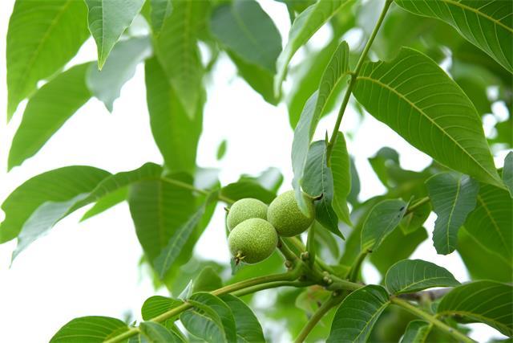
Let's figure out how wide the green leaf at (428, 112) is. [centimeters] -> 6.1 cm
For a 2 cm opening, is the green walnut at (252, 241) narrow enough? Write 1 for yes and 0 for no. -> 0
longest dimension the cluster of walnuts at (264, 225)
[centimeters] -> 7.5 cm
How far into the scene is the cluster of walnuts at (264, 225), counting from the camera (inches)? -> 32.1 in
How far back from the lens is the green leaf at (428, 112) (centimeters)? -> 83.7 cm
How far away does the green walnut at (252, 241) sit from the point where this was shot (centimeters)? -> 80.4 cm
